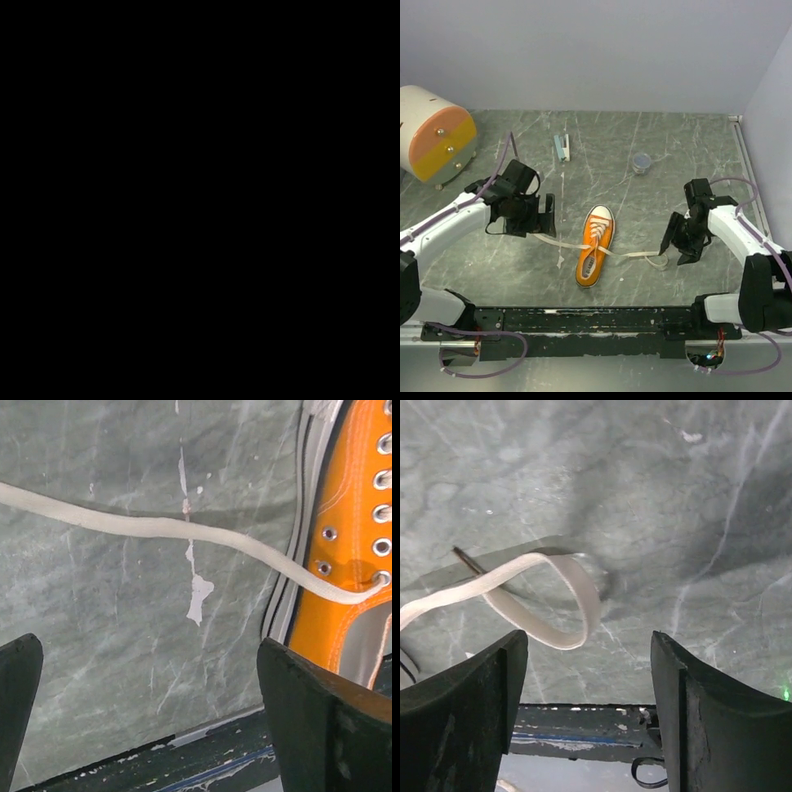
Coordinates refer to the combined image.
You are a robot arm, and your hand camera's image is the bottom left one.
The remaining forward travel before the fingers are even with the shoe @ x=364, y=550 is 7 cm.
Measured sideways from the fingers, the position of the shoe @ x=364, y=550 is 11 cm to the right.
